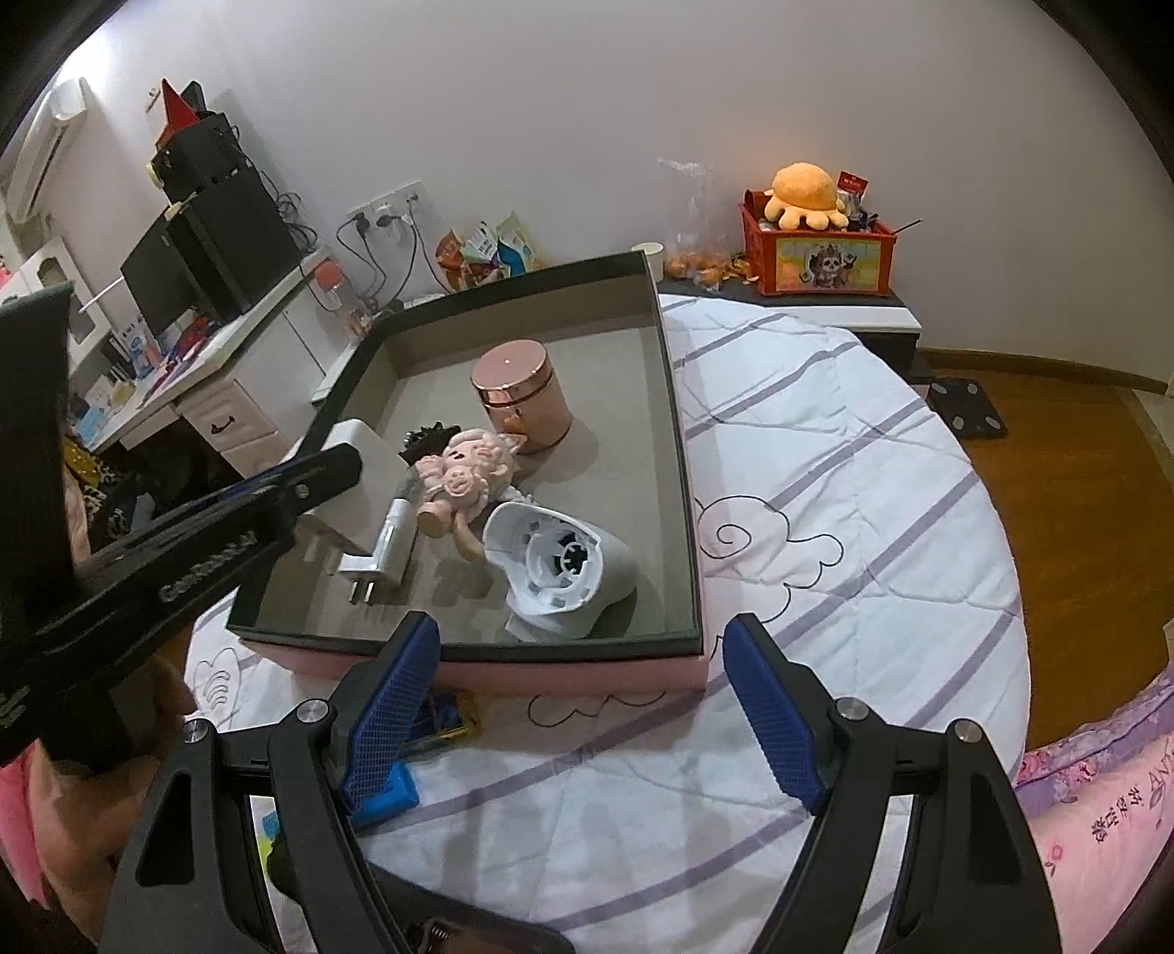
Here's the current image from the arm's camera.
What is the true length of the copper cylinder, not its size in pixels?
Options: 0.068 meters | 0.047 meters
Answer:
0.068 meters
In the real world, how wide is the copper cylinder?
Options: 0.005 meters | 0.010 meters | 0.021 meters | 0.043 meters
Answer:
0.043 meters
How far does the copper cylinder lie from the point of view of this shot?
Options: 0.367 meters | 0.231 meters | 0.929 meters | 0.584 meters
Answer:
0.231 meters
